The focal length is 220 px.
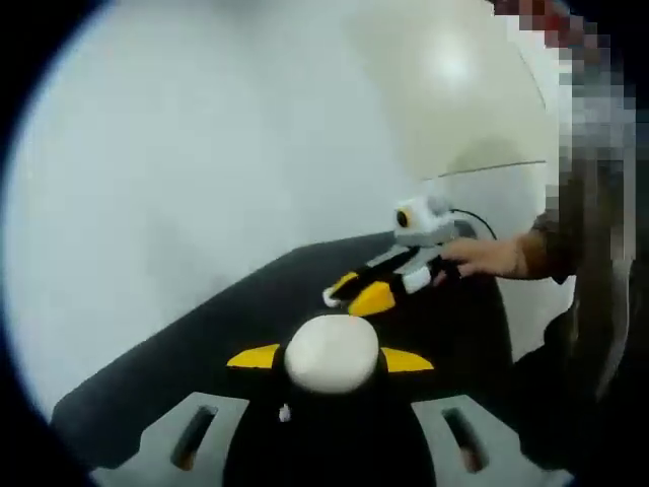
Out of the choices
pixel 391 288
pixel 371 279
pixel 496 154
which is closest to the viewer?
pixel 391 288

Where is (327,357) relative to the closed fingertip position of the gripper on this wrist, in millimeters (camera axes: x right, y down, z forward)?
(1, -1, -34)

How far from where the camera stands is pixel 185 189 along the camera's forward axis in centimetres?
53.0

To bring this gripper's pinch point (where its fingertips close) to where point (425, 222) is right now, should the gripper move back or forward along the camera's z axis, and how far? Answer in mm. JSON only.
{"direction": "forward", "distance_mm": 116}

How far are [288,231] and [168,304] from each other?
1.870ft

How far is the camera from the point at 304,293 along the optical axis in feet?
1.369

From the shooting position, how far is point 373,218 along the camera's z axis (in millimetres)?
753

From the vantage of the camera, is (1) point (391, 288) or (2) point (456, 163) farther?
(2) point (456, 163)

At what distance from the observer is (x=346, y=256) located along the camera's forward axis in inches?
22.99

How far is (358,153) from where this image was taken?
2.256 ft

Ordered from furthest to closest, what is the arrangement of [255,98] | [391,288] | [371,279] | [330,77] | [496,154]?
[255,98] > [330,77] > [496,154] > [371,279] > [391,288]

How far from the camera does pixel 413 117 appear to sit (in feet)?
1.806

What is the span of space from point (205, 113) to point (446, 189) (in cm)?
87.9

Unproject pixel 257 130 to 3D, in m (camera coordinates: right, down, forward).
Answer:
(-0.316, -0.510, 0.777)

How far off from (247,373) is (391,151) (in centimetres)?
71.0

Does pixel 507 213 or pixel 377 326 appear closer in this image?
pixel 377 326

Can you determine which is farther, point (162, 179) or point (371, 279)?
point (162, 179)

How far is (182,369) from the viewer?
0.766ft

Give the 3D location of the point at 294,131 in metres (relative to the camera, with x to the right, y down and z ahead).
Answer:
(-0.148, -0.478, 0.765)

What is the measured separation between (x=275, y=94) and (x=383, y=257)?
0.868 metres

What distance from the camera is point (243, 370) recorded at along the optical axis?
2.97 inches

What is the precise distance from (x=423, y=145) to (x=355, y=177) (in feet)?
0.867

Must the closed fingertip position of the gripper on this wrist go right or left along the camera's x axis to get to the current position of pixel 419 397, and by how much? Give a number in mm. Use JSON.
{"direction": "right", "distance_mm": 33}

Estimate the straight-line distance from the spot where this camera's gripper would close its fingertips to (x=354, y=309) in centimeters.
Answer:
9.3

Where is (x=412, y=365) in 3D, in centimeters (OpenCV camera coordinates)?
(3.6, 5.2, 8.1)

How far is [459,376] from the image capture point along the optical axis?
0.134 meters
